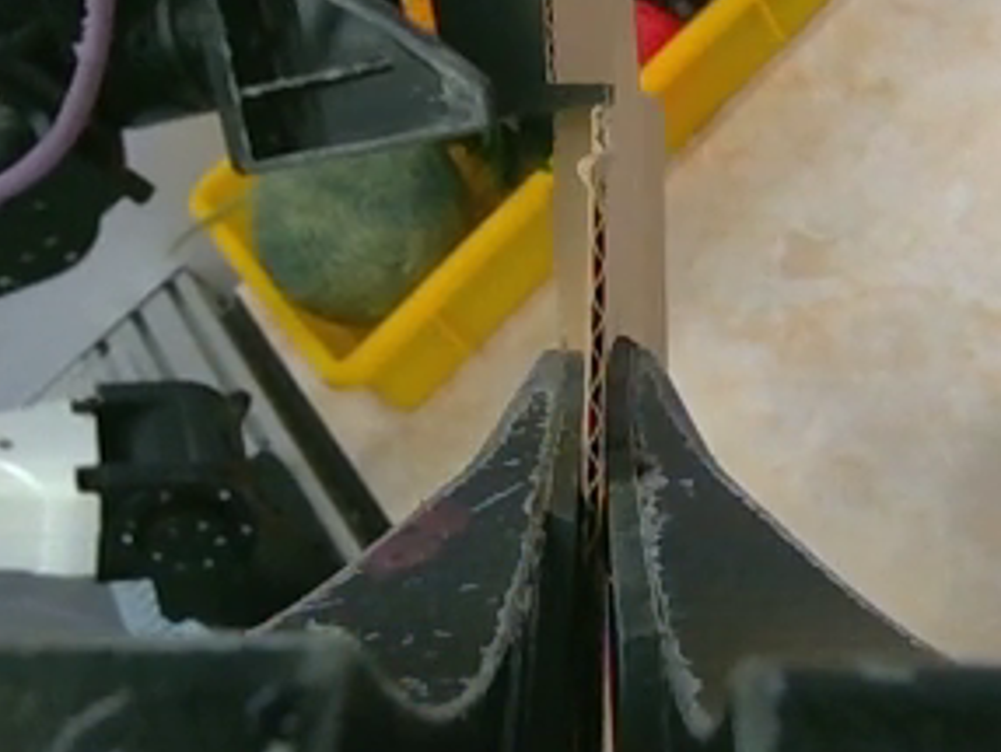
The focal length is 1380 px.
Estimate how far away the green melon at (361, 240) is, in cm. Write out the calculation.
Real span ~ 10.9 cm
Edge pixels: (258, 257), (462, 224)
Apparent span = sqrt((462 - 258)**2 + (257 - 224)**2) = 207 px
Depth = focal length * real span / apparent span = 1380 * 10.9 / 207 = 72.7 cm
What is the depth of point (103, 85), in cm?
46.3
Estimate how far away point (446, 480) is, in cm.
70.4
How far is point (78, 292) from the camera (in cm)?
90.0
